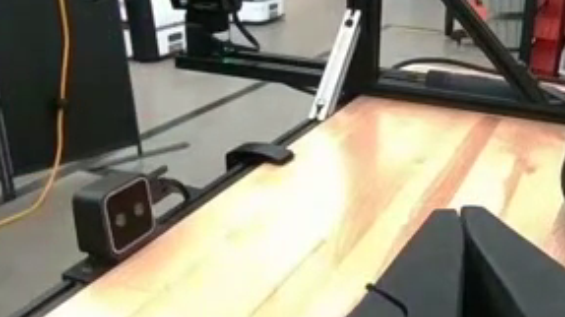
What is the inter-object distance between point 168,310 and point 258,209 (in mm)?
129

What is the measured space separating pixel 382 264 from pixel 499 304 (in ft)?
1.201

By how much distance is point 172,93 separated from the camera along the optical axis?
3.154 m

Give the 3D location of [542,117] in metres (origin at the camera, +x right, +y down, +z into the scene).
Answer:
(0.288, -0.045, 0.674)

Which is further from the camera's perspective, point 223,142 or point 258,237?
point 223,142

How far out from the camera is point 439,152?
1.997 feet

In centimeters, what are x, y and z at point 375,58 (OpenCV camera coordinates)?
(11.3, -12.0, 75.8)

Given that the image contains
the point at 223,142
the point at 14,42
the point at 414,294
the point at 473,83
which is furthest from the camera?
the point at 223,142

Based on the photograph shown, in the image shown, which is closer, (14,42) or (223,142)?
(14,42)

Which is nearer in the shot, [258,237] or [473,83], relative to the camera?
[258,237]

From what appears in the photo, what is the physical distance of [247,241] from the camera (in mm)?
470

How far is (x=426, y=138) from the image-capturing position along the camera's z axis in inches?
25.25

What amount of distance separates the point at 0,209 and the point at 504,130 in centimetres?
193.4

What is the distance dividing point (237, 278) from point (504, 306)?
363 mm

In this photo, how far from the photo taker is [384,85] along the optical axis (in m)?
0.760

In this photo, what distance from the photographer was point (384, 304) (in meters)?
0.071

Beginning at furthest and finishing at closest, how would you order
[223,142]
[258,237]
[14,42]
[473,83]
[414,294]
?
[223,142]
[14,42]
[473,83]
[258,237]
[414,294]

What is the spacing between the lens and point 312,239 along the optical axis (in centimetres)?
47.0

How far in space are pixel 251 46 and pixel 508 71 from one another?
0.370 m

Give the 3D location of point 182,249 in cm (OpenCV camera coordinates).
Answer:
(-6.6, 6.2, 46.2)

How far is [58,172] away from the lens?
7.772 feet

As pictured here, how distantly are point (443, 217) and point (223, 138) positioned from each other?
2562 mm

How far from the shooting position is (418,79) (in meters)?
0.765
